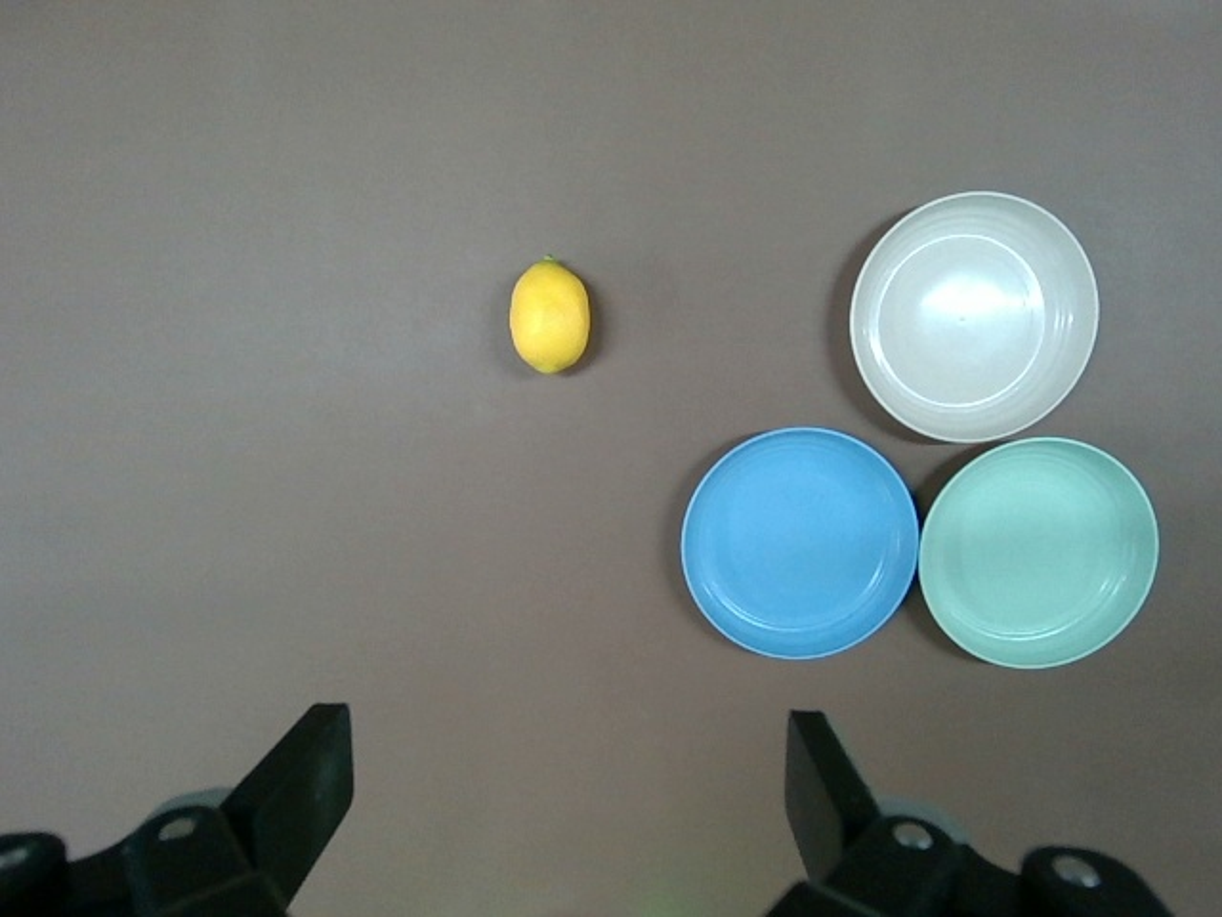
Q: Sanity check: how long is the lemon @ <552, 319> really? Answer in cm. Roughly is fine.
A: about 9cm
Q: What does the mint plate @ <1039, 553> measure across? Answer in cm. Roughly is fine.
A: about 20cm
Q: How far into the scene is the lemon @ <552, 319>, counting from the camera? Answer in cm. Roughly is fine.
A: about 56cm
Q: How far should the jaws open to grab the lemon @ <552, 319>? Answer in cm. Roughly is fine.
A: about 6cm
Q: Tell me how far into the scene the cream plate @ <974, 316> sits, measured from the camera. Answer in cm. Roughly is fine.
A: about 61cm
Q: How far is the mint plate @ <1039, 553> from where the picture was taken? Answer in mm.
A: about 630mm
